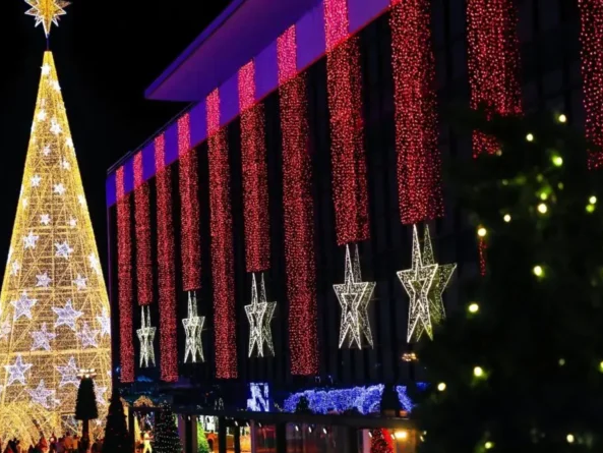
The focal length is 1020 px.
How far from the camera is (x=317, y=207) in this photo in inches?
1107

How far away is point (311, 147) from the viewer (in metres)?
28.4

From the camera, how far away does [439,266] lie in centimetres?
2145

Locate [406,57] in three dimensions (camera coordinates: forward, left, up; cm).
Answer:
(2230, -228, 367)

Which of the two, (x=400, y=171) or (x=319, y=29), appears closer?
(x=400, y=171)

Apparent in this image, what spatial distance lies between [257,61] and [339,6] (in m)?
6.51

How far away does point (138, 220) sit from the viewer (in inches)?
1702

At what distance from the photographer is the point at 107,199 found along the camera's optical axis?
1953 inches

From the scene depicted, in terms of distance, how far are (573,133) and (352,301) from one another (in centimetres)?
1906

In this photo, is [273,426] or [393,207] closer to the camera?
[393,207]

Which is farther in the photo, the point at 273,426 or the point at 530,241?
the point at 273,426

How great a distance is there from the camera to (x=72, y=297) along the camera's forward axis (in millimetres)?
34011

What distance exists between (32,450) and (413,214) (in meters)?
12.5

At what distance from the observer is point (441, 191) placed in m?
21.7

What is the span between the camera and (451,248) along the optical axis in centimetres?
2169

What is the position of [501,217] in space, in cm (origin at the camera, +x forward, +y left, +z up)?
(622, -121, 6)

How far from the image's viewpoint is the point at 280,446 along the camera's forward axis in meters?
15.3

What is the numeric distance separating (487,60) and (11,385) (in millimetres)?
20855

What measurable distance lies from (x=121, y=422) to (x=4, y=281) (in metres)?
14.5

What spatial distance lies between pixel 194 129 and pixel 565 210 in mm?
31866

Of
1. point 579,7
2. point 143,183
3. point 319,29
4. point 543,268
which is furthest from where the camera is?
point 143,183

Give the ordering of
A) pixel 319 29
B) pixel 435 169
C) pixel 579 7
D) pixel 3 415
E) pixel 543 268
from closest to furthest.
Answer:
1. pixel 543 268
2. pixel 579 7
3. pixel 435 169
4. pixel 319 29
5. pixel 3 415

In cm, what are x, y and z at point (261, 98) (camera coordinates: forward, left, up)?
(3106, 121, 389)
